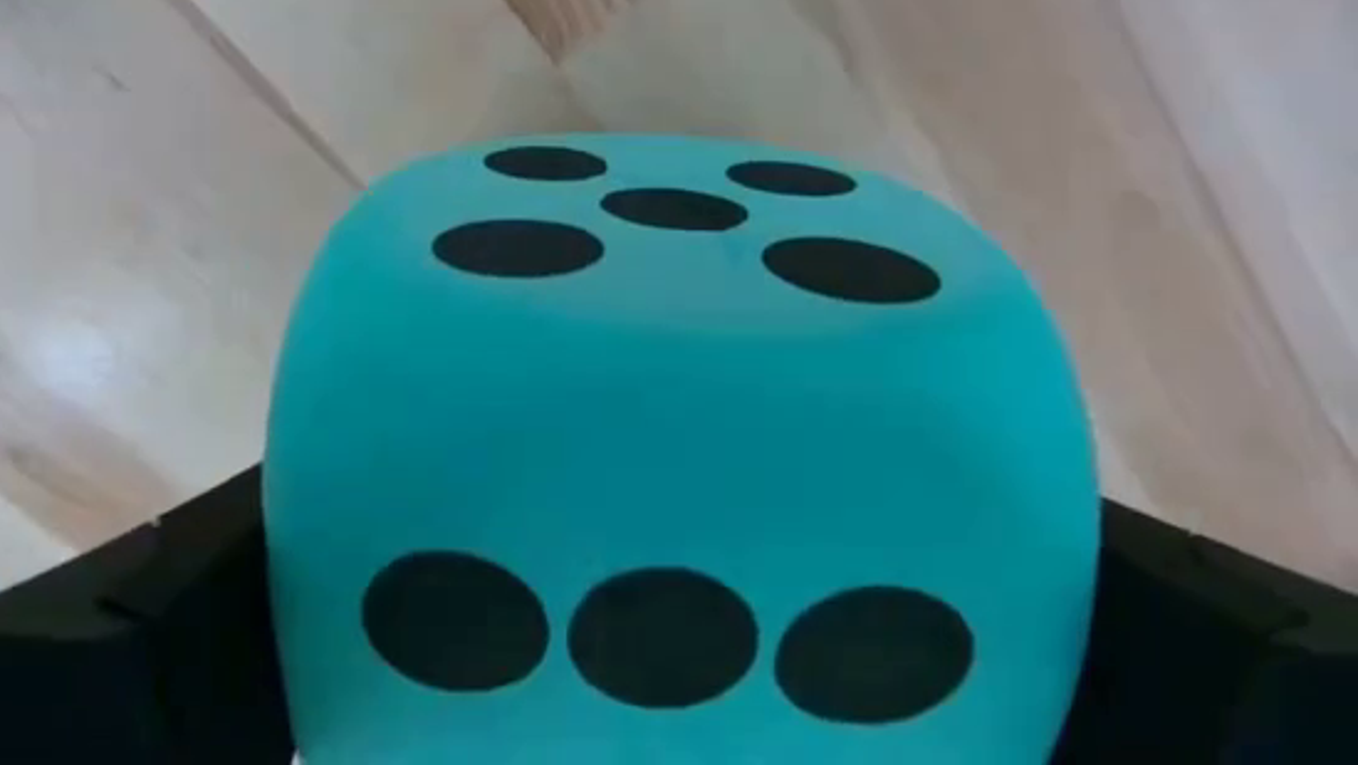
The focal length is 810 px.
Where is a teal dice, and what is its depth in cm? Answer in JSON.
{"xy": [683, 493], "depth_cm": 6.2}
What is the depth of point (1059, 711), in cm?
7.2
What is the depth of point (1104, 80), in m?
0.14
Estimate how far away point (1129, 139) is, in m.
0.14
